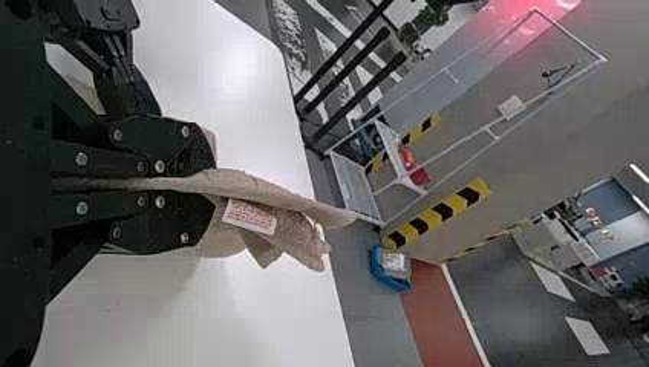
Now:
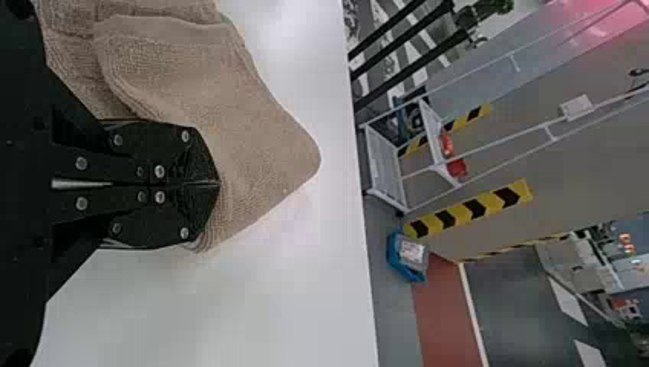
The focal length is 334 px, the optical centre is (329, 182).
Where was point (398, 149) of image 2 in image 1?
[365, 167]
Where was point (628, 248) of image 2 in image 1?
[595, 220]
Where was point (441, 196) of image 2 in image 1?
[411, 205]
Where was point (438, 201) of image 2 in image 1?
[409, 210]
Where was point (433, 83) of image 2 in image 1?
[386, 102]
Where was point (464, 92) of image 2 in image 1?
[414, 106]
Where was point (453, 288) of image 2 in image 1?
[440, 289]
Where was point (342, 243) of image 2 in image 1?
[311, 269]
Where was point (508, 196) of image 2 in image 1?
[470, 195]
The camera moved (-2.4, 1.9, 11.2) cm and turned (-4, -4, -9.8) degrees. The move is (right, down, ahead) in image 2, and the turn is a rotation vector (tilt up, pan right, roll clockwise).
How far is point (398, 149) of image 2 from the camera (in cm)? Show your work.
Same point in image 1: (365, 167)
Lens distortion: small
Corrected for the turn = (365, 167) rotated by (4, 4, 9.8) degrees = (393, 152)
Parallax in x = 393 - 398 = -5 px, too small to triangulate
Depth by eye ≈ 254.1 cm
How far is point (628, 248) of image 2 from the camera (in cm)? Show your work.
Same point in image 1: (595, 220)
Lens distortion: small
Corrected for the turn = (595, 220) rotated by (4, 4, 9.8) degrees = (623, 247)
Parallax in x = 623 - 628 = -5 px, too small to triangulate
Depth by eye ≈ 976.4 cm
